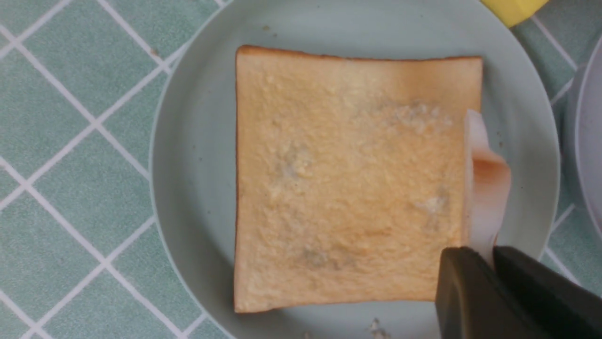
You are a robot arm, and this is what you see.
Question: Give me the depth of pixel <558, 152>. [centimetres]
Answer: 21 centimetres

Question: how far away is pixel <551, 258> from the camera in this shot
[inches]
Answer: 9 inches

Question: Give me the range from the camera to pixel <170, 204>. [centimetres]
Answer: 18 centimetres

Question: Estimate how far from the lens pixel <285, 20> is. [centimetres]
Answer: 20 centimetres

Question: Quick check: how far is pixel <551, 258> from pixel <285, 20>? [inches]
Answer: 7 inches

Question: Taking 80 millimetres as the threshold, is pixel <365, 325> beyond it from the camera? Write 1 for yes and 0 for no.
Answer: 1

